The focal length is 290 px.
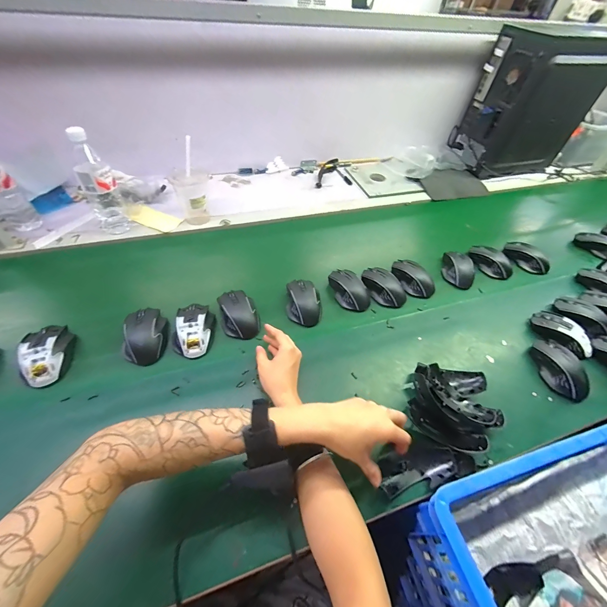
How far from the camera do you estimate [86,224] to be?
0.779 meters

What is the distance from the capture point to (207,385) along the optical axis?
0.503m

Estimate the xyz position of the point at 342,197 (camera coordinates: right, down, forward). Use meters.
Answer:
(0.123, -0.337, 0.914)

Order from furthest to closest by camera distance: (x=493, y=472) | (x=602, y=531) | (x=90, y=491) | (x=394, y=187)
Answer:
1. (x=394, y=187)
2. (x=602, y=531)
3. (x=493, y=472)
4. (x=90, y=491)

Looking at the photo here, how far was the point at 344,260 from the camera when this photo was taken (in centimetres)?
83.7

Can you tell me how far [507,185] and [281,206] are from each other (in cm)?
83.8

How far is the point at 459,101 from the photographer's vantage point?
964mm

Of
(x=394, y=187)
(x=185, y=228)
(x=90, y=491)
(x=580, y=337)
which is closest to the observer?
(x=90, y=491)

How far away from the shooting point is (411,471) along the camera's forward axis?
43.0cm

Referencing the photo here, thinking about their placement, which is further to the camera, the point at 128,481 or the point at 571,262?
the point at 571,262

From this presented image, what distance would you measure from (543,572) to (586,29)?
5.183ft

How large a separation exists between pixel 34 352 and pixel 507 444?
805mm

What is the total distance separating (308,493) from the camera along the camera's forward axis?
1.235ft

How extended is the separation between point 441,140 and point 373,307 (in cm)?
79.5

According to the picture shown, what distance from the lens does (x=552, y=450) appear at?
16.56 inches

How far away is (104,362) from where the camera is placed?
0.519m

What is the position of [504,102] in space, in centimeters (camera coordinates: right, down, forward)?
(61.7, -61.7, 88.3)

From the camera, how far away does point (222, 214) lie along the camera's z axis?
81.1cm

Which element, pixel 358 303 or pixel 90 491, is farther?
pixel 358 303

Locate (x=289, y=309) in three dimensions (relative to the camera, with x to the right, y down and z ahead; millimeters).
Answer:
(-30, 12, 613)

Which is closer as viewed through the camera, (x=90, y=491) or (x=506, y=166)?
(x=90, y=491)

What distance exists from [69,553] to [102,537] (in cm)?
14.8

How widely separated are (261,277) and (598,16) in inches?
60.00
